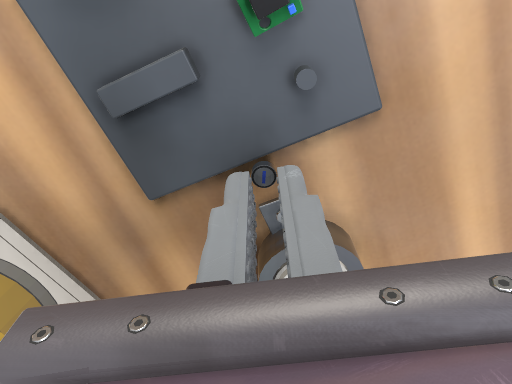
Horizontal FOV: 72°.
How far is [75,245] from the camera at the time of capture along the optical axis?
21.3 cm

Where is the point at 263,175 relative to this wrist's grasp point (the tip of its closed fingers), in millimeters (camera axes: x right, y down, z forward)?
(-1, -5, -5)

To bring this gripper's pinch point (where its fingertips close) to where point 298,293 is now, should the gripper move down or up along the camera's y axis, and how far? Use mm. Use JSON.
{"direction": "down", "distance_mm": 23}

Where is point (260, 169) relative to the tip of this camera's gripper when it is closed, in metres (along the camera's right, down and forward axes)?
(-0.003, -0.008, -0.006)

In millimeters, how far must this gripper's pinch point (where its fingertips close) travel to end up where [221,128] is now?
37

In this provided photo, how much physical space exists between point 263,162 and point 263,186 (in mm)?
11

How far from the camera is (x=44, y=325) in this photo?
0.075 metres

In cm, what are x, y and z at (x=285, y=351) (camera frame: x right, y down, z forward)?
(0.5, 2.8, 6.1)

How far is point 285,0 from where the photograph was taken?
0.137 metres

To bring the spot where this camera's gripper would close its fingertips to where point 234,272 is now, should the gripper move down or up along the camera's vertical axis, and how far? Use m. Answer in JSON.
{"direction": "down", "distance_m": 0.025}

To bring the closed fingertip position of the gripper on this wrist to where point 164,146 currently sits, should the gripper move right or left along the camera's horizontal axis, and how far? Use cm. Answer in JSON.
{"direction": "left", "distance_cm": 5.0}

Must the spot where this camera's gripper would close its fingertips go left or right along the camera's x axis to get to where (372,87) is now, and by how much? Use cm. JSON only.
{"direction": "right", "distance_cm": 4.9}

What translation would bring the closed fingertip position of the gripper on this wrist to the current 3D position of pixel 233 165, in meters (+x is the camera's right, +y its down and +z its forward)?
(-0.016, -0.012, 0.019)

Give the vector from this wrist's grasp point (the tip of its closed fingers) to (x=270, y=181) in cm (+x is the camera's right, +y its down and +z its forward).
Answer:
(0.2, -0.3, -0.3)

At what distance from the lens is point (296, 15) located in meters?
0.149

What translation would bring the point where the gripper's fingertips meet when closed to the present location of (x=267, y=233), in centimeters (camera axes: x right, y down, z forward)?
(0.2, 2.7, 4.6)

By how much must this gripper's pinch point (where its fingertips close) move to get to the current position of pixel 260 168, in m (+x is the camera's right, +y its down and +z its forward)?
(-0.003, -0.008, -0.006)

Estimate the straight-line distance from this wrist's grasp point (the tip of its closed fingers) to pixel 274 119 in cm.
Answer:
3.4

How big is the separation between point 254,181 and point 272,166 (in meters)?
0.011
